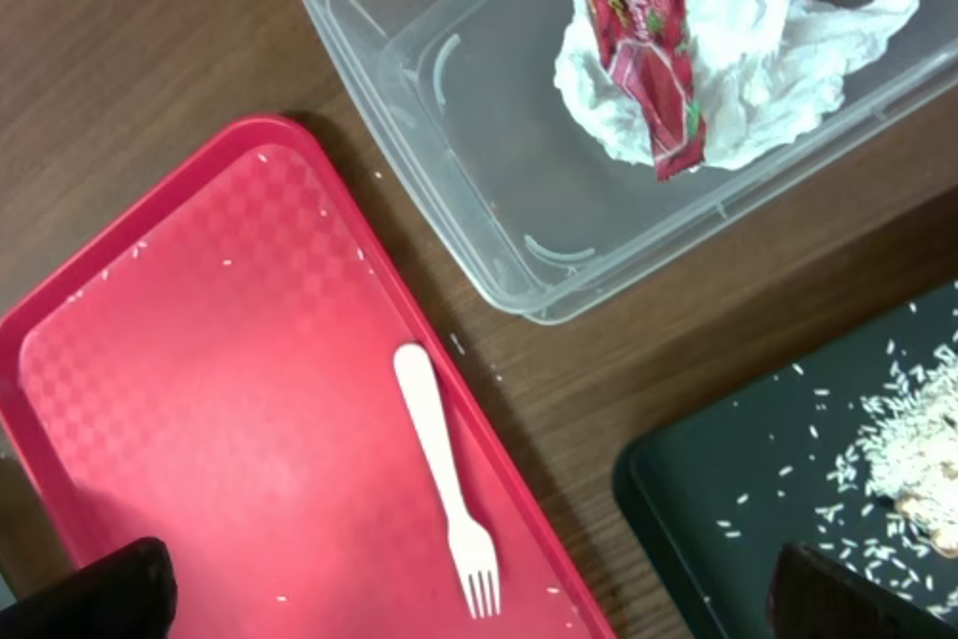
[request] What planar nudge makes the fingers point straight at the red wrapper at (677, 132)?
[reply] 9.5 cm right / 4.0 cm up.
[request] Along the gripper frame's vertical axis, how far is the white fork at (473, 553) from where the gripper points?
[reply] 18.8 cm down.
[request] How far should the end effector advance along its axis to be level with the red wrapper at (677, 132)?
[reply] 23.2 cm.
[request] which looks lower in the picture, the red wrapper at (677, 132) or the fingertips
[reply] The fingertips.
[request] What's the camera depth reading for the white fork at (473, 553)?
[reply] 35.7 cm.
